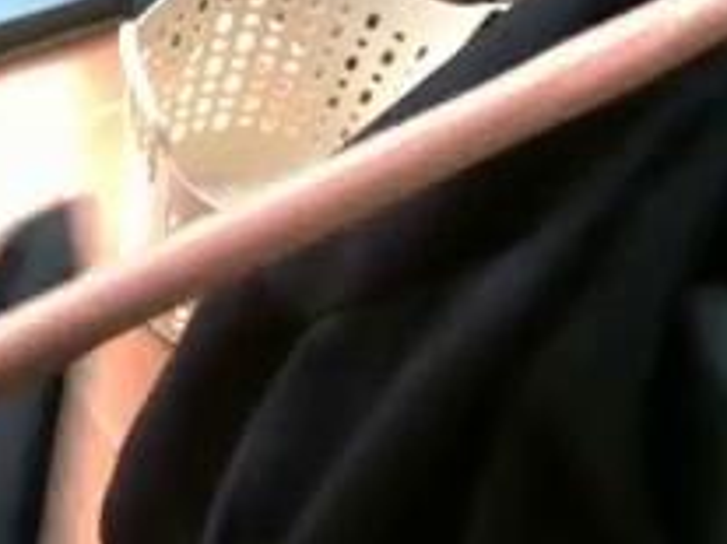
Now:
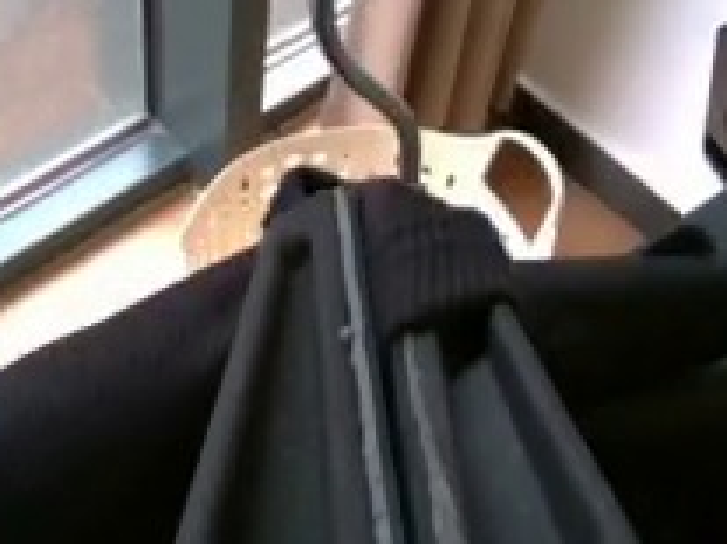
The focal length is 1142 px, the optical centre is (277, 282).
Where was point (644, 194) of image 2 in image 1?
hidden
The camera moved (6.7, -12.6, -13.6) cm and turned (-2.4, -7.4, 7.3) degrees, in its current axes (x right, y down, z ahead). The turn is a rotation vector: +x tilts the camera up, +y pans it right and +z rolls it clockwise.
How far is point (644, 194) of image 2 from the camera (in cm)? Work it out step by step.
Match in image 1: hidden, so can't triangulate
Depth by eye ≈ 159.8 cm
